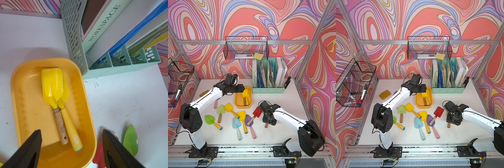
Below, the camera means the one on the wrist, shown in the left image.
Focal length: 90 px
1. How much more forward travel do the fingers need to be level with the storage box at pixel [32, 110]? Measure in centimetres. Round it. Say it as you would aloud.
Thirteen centimetres
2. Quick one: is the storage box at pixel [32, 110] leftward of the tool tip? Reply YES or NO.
YES
